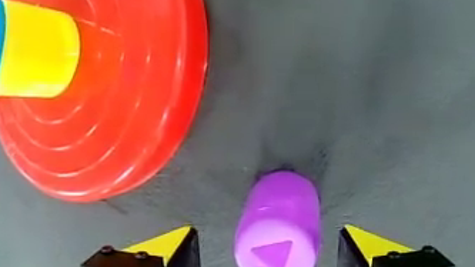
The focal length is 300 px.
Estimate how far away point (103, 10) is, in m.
0.124
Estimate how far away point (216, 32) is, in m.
0.145
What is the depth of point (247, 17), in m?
0.143
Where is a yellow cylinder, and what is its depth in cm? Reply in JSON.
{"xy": [40, 57], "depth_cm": 10.6}
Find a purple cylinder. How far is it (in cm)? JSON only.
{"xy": [277, 233], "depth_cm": 9.6}
